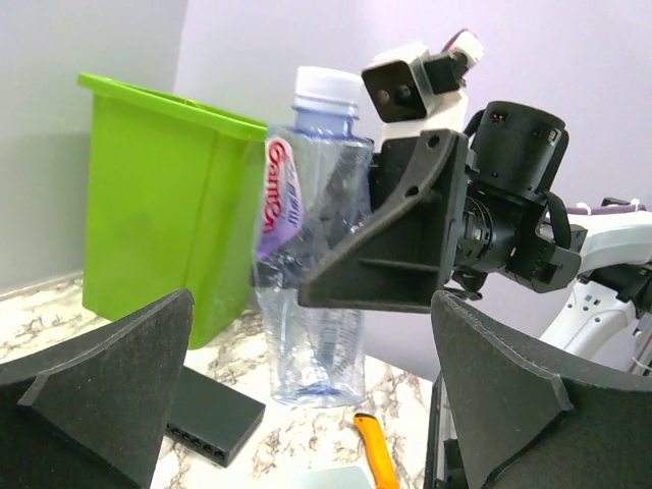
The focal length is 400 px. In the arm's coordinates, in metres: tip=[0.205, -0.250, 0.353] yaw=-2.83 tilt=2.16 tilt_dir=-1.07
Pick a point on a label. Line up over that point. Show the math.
Label: at (281, 193)
Where the gripper would land: below the image
Gap right in the image ≈ -0.025 m
Gap up in the image ≈ 0.060 m
Image right, in the arm's axes = (cos(yaw), sin(yaw)) = (cos(-2.83), sin(-2.83)) = (-0.952, -0.307)
Image up, in the arm's axes = (-sin(yaw), cos(yaw)) = (0.307, -0.952)
Move = gap right · image right + gap up · image up = -0.025 · (-0.952, -0.307) + 0.060 · (0.307, -0.952) = (0.042, -0.049) m
Goal = tip + move = (0.205, -0.250) + (0.042, -0.049) = (0.247, -0.299) m
Length of the move = √(0.042² + (-0.049)²) = 0.065 m
Lined up before the move (within 0.02 m)? 0.065 ≥ 0.02, so no
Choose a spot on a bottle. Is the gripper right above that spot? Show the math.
Bottle: at (316, 193)
Where the gripper would land: below the image
Gap right in the image ≈ -0.009 m
Gap up in the image ≈ 0.062 m
Image right, in the arm's axes = (cos(yaw), sin(yaw)) = (cos(-2.83), sin(-2.83)) = (-0.952, -0.307)
Image up, in the arm's axes = (-sin(yaw), cos(yaw)) = (0.307, -0.952)
Move = gap right · image right + gap up · image up = -0.009 · (-0.952, -0.307) + 0.062 · (0.307, -0.952) = (0.028, -0.056) m
Goal = tip + move = (0.205, -0.250) + (0.028, -0.056) = (0.233, -0.306) m
Length of the move = √(0.028² + (-0.056)²) = 0.063 m
Lined up (within 0.02 m)? 0.063 ≥ 0.02, so no
